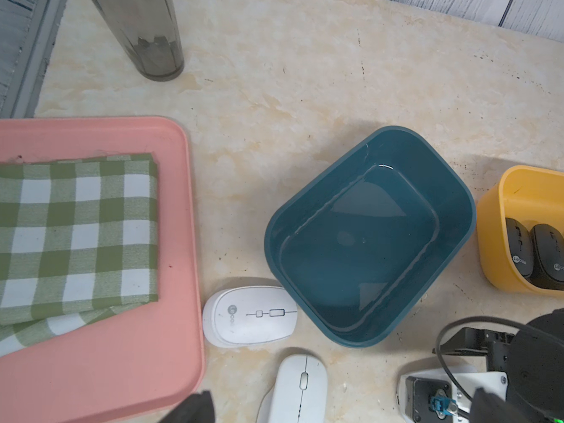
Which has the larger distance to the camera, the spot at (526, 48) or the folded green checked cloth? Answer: The spot at (526, 48)
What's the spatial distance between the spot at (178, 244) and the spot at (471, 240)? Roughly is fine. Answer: About 38 cm
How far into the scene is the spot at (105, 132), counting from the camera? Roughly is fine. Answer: About 38 cm
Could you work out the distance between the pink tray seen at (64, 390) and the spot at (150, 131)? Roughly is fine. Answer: About 27 cm
